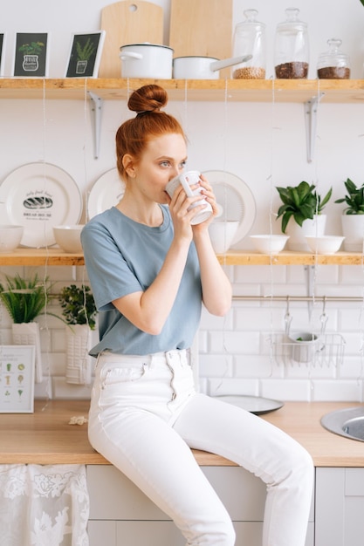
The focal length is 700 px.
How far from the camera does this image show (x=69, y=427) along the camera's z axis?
2064 millimetres

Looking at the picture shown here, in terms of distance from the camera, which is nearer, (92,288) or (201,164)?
(92,288)

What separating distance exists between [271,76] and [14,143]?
0.88 m

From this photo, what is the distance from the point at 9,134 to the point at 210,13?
77 cm

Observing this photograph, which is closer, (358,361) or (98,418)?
(98,418)

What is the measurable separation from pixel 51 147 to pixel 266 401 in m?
1.11

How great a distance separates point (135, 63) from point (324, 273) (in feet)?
3.06

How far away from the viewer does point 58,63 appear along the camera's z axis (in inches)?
90.9

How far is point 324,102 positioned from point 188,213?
85 centimetres

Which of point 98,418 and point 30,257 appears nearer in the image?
point 98,418

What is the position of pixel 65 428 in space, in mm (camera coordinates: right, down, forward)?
(-342, 458, 2057)

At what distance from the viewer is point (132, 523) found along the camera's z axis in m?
1.81

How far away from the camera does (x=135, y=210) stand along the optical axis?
6.18ft

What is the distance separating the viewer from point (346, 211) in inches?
91.2

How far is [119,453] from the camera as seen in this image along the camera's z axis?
1.69 meters

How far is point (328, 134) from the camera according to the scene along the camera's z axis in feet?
7.64

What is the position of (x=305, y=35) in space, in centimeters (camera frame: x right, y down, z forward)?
(38, -72, 212)

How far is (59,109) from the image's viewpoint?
233cm

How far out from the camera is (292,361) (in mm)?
2391

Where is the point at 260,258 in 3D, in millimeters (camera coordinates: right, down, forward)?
(238, -44, 2119)

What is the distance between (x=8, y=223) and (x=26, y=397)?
579 millimetres
